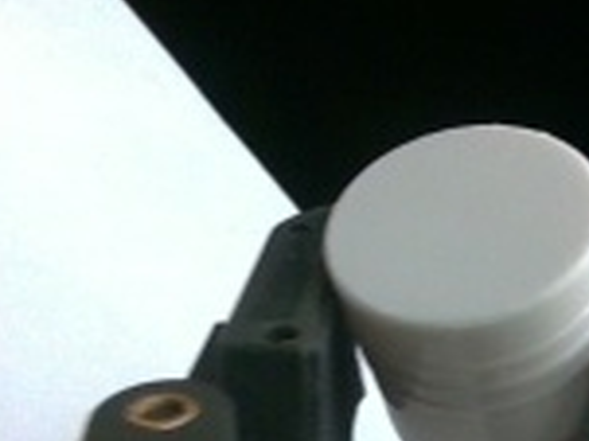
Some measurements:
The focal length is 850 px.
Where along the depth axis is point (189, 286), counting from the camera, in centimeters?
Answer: 39.4 cm
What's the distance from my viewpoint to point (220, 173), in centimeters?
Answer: 51.1 cm
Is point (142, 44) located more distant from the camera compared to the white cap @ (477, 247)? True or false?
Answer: True
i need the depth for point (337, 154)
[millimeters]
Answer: 1253 mm
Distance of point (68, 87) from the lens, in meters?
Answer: 0.450 m
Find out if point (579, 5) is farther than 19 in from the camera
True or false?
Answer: True
